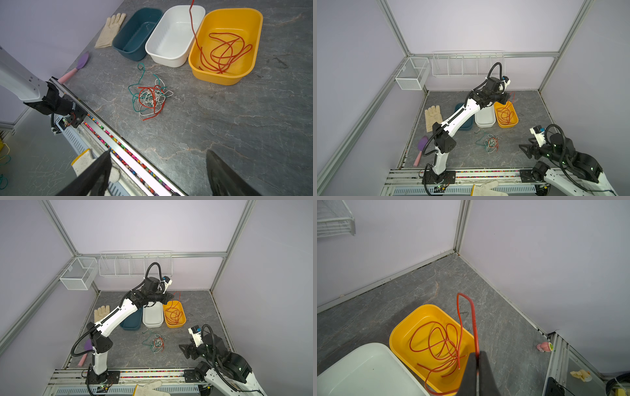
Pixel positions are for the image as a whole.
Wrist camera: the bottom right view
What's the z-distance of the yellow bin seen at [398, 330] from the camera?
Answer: I'd estimate 0.316 meters.
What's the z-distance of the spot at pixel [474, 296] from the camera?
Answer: I'd estimate 0.538 meters.
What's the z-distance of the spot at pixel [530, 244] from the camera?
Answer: I'd estimate 0.454 meters.
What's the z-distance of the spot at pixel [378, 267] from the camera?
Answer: I'd estimate 0.406 meters.
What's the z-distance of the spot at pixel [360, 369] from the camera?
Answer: I'd estimate 0.289 meters.
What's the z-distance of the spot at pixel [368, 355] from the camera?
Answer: I'd estimate 0.292 meters.
